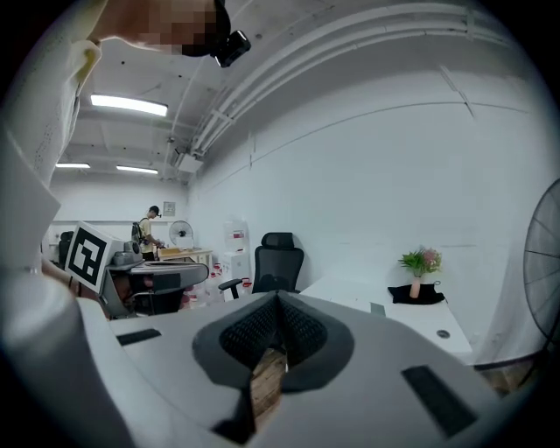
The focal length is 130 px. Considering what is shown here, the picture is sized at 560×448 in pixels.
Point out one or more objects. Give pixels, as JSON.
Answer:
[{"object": "table", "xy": [397, 318]}]

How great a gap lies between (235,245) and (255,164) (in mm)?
1131

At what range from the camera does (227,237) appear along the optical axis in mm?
1661

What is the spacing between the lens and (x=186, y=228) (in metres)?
3.469

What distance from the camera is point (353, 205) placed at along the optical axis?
92.3cm

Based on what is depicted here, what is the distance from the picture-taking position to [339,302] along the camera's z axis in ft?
2.143

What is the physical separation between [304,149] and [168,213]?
518.6 centimetres

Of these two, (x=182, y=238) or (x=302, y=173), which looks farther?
(x=182, y=238)

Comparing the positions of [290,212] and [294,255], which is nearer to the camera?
[294,255]

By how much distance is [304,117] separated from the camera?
1.201 meters

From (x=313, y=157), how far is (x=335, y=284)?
1118mm

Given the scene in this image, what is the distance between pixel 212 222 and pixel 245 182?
1.366 metres

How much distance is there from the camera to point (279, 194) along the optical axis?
1.410m

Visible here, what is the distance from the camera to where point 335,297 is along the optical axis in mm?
720

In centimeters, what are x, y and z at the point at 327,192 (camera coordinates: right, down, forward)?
(40.3, -27.8, 106.2)

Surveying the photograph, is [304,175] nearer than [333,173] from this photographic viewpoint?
No

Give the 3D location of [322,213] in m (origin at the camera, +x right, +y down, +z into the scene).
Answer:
(0.363, -0.102, 1.095)

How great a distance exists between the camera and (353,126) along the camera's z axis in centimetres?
88.5
